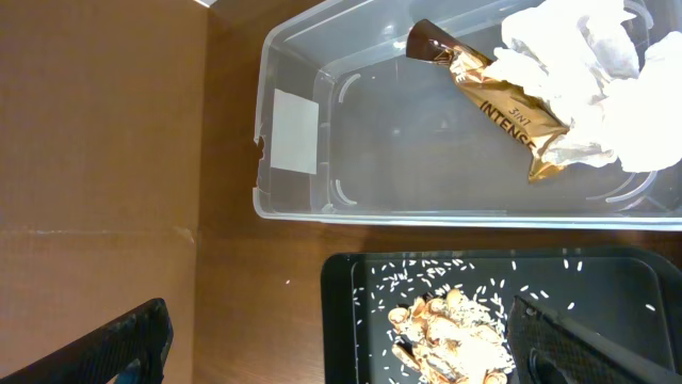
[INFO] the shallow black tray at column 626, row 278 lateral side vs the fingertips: Right
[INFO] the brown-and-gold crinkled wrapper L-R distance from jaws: Right by 13.0 cm
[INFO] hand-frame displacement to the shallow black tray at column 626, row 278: Right by 19.4 cm, down by 8.2 cm, forward by 11.3 cm
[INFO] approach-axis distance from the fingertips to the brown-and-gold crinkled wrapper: 18.8 cm
